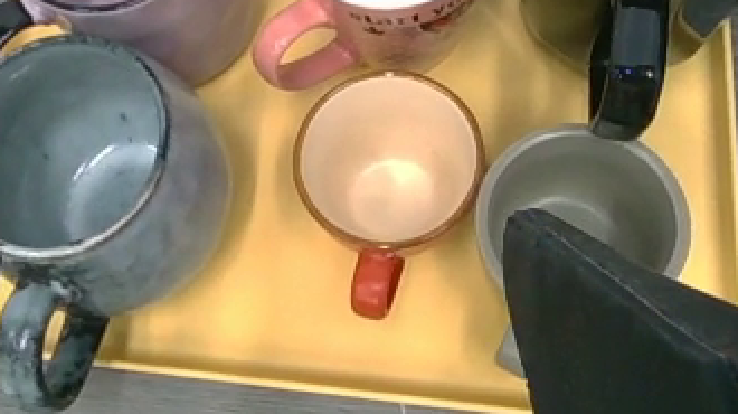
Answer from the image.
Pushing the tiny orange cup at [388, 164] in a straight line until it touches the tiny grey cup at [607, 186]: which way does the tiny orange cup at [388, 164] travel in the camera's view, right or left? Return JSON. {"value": "right"}
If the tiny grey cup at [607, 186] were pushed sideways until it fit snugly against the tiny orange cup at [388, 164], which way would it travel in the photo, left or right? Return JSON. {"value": "left"}
